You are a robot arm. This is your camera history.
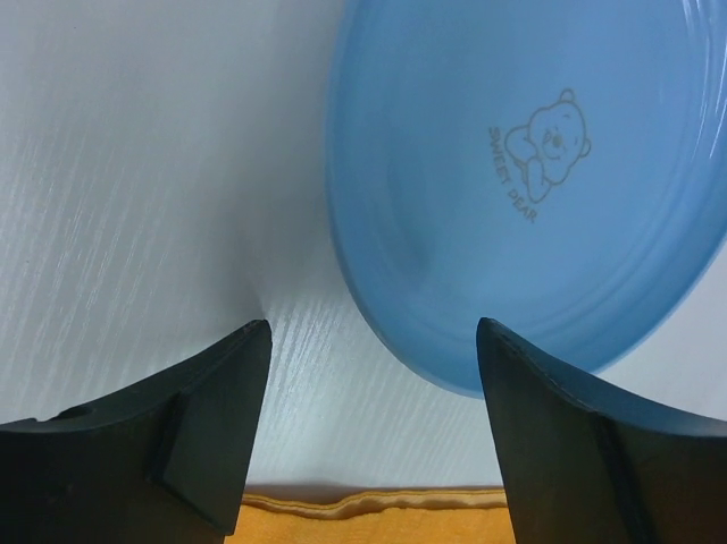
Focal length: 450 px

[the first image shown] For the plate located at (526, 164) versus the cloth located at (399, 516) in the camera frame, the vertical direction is up.
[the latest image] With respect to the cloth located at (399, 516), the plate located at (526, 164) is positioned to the right in the frame.
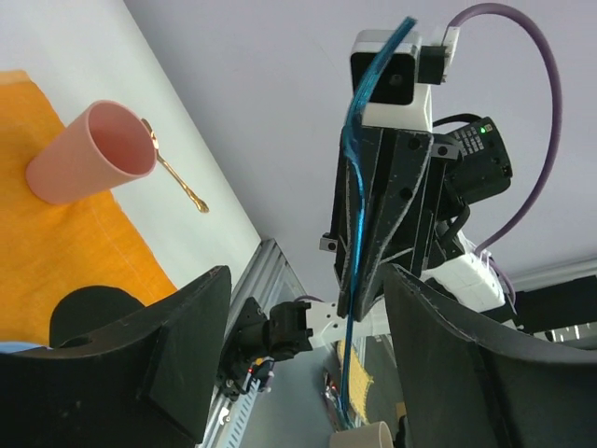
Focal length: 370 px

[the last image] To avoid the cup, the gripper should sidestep right.
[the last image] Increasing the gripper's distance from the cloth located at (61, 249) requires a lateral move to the right.
